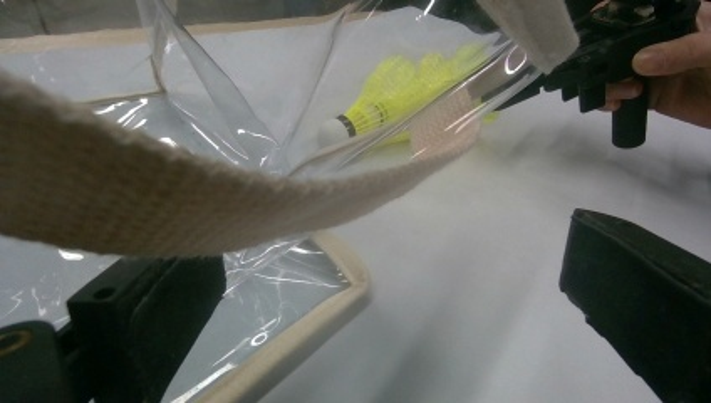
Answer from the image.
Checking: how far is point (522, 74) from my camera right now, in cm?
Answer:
12.2 cm.
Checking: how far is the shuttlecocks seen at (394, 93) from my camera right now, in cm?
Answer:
27.3 cm.
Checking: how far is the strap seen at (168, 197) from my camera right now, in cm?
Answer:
3.9 cm.
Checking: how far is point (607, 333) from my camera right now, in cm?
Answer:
7.5 cm.
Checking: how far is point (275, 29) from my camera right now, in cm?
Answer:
45.5 cm.
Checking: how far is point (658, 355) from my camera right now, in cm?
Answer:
6.5 cm.
